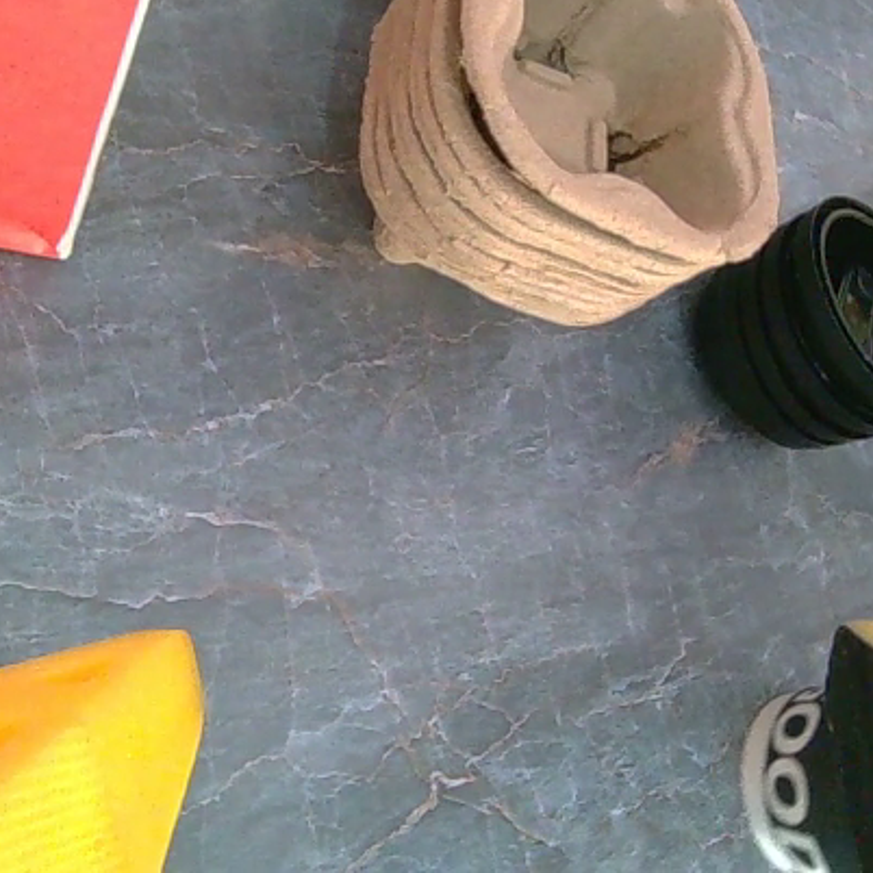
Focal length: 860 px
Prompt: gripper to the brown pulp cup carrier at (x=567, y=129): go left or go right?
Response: Right

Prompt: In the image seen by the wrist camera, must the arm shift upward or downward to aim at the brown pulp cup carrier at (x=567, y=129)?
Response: Up

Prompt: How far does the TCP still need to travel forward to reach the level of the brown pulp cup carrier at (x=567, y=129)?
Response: 19.7 cm

